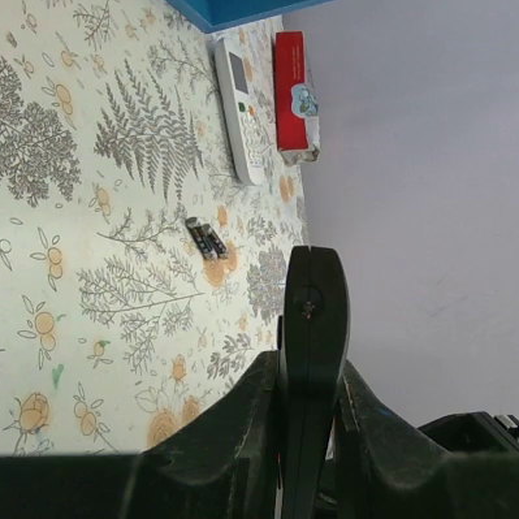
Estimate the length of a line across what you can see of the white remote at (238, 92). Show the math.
Physical size ≈ 14.4 cm
Endpoints: (228, 38), (257, 184)
Apparent size = √((257 − 228)² + (184 − 38)²) = 149 px
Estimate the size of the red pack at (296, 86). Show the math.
Physical size ≈ 18.4 cm
Endpoints: (294, 31), (299, 161)
Apparent size = √((299 − 294)² + (161 − 31)²) = 130 px
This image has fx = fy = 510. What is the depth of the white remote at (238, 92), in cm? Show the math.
Depth = focal length × physical size ÷ apparent size = 510 × 14.4 ÷ 149 = 49.3 cm
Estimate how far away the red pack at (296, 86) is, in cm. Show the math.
Depth = focal length × physical size ÷ apparent size = 510 × 18.4 ÷ 130 = 72.2 cm
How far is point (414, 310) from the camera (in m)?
0.830
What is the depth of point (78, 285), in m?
0.280
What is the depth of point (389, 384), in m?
0.847
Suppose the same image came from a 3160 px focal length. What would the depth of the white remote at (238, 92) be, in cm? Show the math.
Depth = focal length × physical size ÷ apparent size = 3160 × 14.4 ÷ 149 = 305.4 cm
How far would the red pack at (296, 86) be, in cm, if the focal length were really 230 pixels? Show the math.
Depth = focal length × physical size ÷ apparent size = 230 × 18.4 ÷ 130 = 32.6 cm
